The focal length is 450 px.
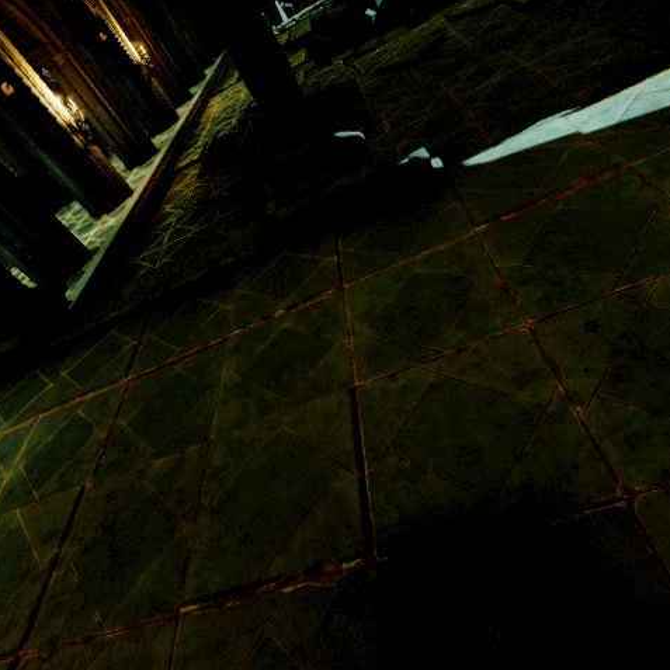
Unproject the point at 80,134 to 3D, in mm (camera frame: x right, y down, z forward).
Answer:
(-5676, -4453, 10570)

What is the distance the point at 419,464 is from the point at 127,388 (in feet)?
9.85

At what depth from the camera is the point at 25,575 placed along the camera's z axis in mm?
2979

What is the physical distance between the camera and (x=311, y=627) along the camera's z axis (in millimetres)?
1957

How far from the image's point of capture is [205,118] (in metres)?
15.5

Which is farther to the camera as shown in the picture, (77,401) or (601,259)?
(77,401)

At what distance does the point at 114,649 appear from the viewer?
2.33 metres

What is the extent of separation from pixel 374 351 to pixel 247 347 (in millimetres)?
1205

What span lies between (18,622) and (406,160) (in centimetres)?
453

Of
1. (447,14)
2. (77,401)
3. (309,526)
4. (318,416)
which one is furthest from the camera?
(447,14)

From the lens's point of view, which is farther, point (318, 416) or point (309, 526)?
point (318, 416)

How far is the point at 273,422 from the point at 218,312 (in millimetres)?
1768

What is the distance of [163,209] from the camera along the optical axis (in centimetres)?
1050

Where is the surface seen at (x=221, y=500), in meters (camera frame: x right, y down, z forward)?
(-0.67, 0.99, 2.65)

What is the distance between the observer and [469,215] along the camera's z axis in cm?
354

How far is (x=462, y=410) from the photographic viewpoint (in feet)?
7.79

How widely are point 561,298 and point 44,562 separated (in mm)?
3698

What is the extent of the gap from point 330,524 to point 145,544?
1.30 metres

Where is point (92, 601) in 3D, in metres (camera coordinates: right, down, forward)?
(-1.42, 1.57, 2.62)

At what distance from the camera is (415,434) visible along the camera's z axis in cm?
241

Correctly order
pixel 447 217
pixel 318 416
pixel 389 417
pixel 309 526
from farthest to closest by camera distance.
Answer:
pixel 447 217 > pixel 318 416 > pixel 389 417 > pixel 309 526

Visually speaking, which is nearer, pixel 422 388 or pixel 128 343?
pixel 422 388

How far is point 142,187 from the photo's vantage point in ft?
35.9
